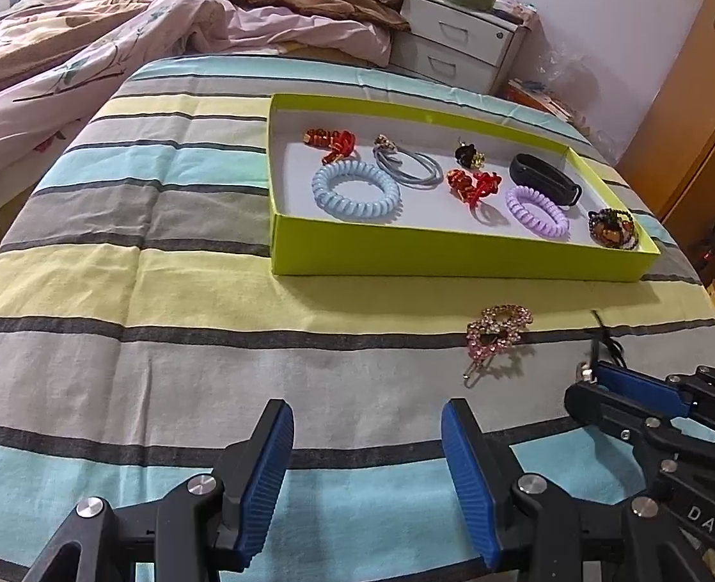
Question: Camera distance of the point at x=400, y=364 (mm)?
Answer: 167 millimeters

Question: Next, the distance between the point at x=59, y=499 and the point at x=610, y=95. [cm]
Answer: 191.2 centimeters

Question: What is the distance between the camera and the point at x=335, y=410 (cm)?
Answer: 14.7 centimeters

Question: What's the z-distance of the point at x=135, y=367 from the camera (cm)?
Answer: 13.6 centimeters

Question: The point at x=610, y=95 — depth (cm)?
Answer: 127.8 centimeters

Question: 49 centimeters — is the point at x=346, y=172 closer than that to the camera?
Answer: yes

